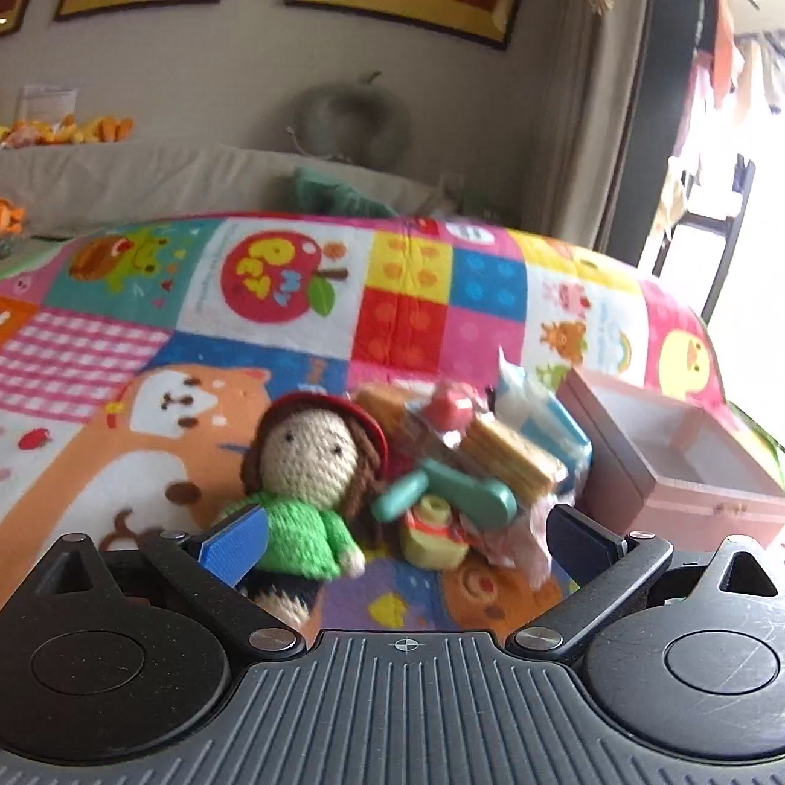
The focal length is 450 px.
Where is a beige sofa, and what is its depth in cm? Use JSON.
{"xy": [102, 176], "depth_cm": 95.1}
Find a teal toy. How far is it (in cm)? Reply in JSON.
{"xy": [452, 493], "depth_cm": 26.9}
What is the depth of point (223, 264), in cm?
48.9
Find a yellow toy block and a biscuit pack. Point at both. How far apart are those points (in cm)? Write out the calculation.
Yellow toy block: at (431, 532), depth ≈ 25.7 cm
Biscuit pack: at (500, 450), depth ≈ 27.9 cm
Offset in the image plane ≈ 6.4 cm
Depth offset = 27.9 - 25.7 = 2.2 cm
Straight-line distance = √(offset in the image plane² + depth offset²) = √(6.4² + 2.2²) = 6.8 cm
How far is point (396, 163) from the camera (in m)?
1.196
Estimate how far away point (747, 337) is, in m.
2.193
